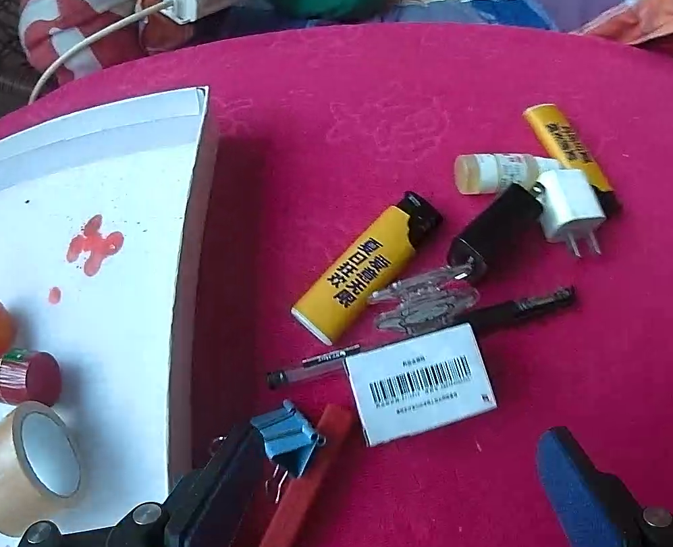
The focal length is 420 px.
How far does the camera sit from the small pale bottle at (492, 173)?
It's roughly 7.3 in from the lens.
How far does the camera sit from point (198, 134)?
It's roughly 7.0 in from the lens.
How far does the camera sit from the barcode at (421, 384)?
It's roughly 5.4 in from the lens.
